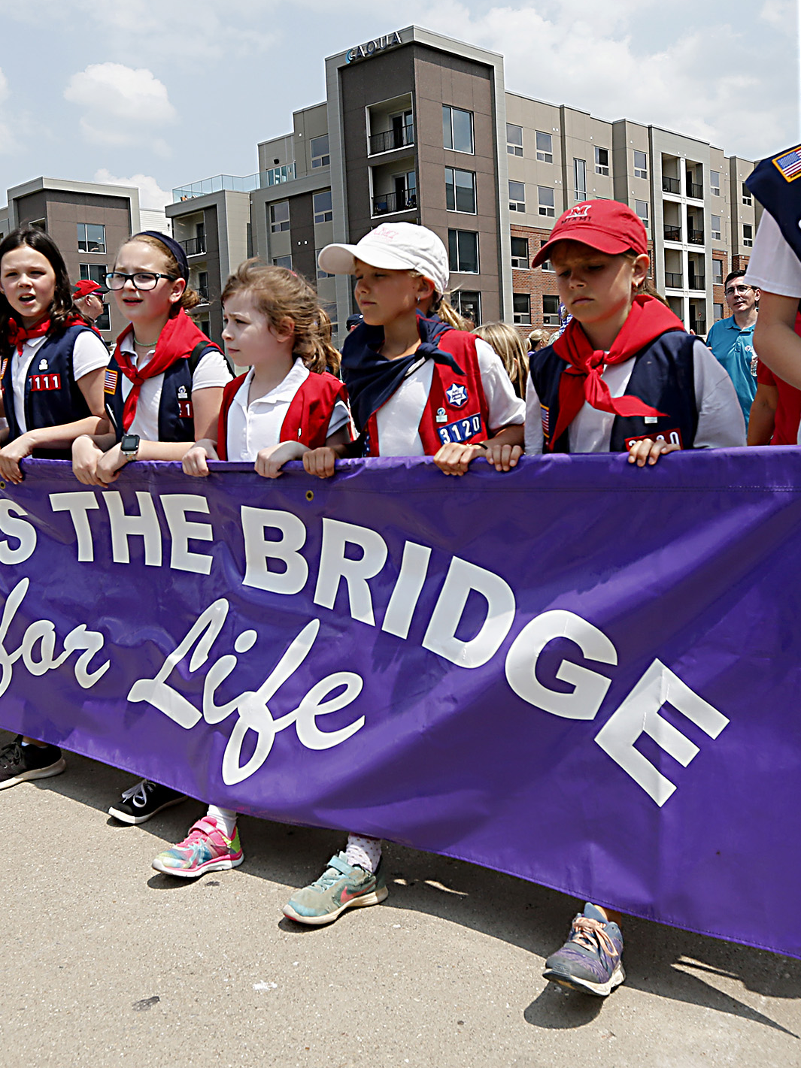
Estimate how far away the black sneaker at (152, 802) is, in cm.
337.3
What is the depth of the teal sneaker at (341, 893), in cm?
267.8
